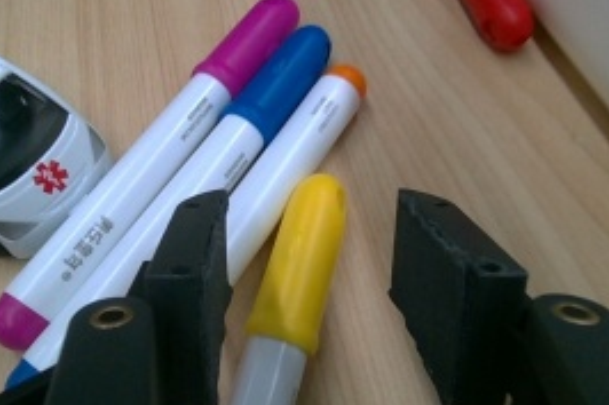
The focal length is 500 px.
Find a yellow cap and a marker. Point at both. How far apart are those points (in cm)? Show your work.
Yellow cap: at (291, 296), depth ≈ 11.4 cm
Marker: at (83, 241), depth ≈ 12.2 cm
Difference across the image ≈ 5.2 cm
Depth difference = 12.2 - 11.4 = 0.8 cm
Straight-line distance = √(difference across the image² + depth difference²) = √(5.2² + 0.8²) = 5.3 cm
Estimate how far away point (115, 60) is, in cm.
17.3
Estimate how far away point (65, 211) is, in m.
0.127
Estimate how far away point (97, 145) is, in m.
0.136
